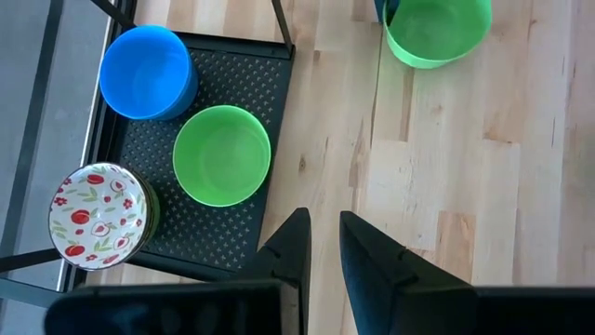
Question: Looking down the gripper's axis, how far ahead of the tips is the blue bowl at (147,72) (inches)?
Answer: 13.1 in

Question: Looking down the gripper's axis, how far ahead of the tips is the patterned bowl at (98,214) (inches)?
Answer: 9.4 in

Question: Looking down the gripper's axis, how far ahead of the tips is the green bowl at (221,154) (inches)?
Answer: 10.9 in

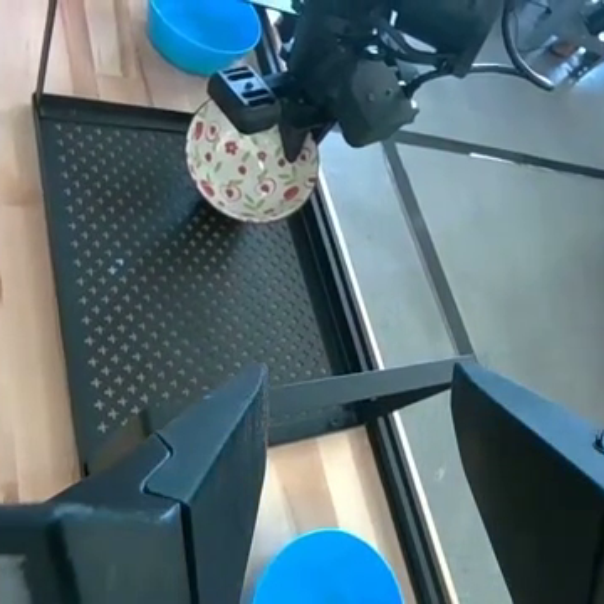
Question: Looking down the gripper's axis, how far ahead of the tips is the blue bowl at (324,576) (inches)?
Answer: 7.8 in

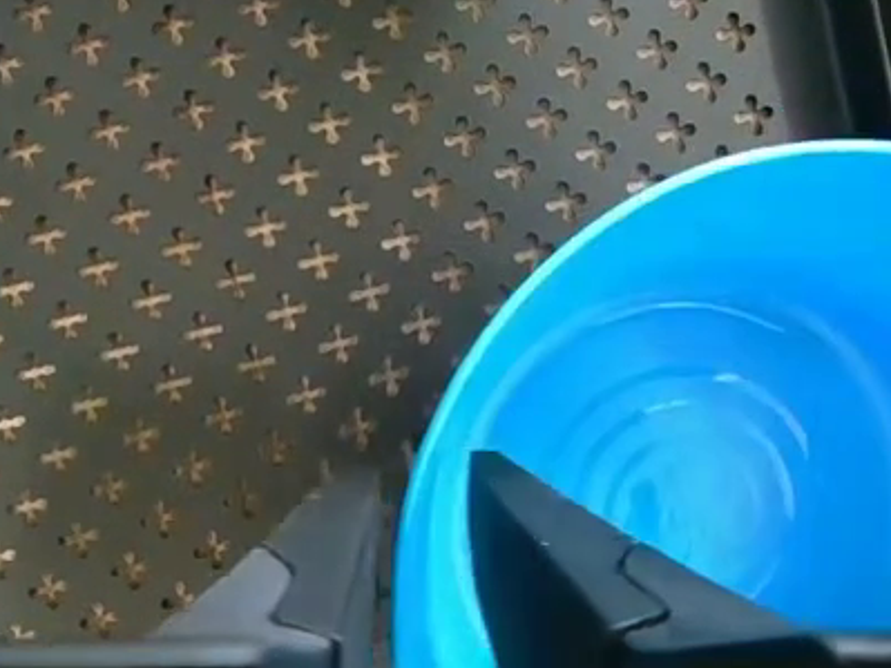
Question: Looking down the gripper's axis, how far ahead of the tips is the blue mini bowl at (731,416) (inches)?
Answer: 1.0 in

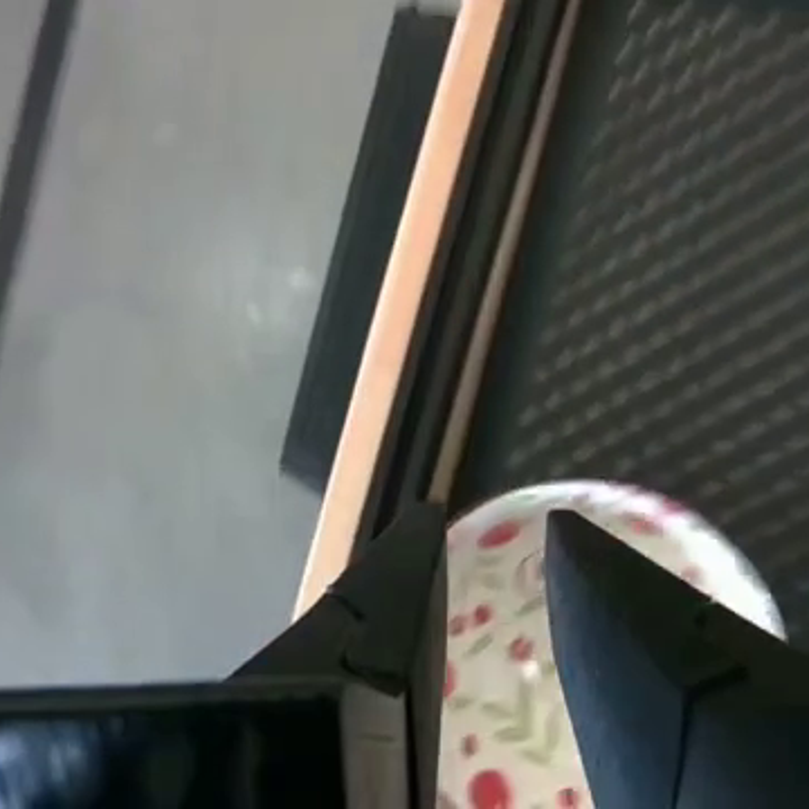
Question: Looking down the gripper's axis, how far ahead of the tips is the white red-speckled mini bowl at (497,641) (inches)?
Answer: 4.5 in

